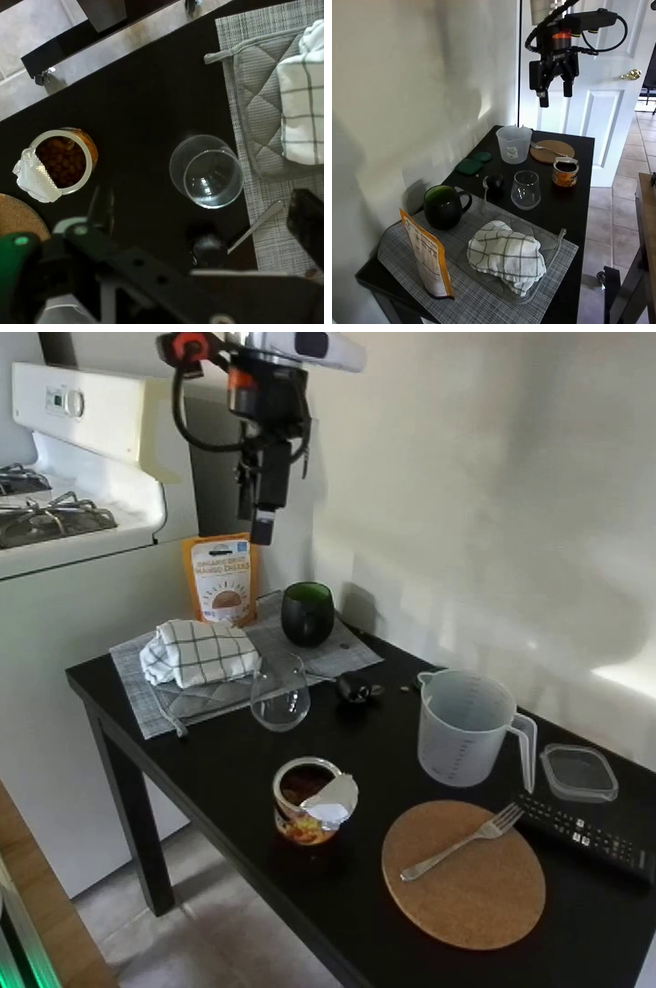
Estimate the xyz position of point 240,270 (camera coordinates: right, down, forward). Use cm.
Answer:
(12.3, 17.1, 53.1)

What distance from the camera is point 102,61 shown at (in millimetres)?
1145

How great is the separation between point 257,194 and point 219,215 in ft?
0.21

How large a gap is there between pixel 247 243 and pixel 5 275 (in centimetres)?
47.8

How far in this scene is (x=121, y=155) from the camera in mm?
486

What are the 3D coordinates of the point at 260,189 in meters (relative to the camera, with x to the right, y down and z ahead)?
(0.147, 0.041, 0.509)

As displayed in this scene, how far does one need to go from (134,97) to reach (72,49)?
0.64 m

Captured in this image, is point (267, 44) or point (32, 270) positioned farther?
point (267, 44)

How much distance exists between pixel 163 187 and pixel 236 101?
0.536 ft

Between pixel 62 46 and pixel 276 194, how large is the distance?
31.56 inches

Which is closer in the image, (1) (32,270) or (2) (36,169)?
(1) (32,270)

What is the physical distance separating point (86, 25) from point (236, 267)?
2.698ft

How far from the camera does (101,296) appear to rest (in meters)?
0.10

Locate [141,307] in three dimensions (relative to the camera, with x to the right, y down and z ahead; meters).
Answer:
(-0.005, 0.036, 0.082)

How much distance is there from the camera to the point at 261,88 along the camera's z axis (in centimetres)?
47.0

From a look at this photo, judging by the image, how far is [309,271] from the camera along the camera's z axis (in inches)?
21.08

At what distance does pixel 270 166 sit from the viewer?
1.637 ft

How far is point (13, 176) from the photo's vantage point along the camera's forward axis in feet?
1.57

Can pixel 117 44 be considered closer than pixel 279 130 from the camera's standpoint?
No

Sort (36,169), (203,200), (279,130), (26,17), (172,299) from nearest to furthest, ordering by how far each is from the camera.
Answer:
(172,299)
(36,169)
(203,200)
(279,130)
(26,17)

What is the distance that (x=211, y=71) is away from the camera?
0.47 m

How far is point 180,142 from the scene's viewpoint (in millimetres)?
487

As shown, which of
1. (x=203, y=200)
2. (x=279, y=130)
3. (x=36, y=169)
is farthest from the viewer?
(x=279, y=130)
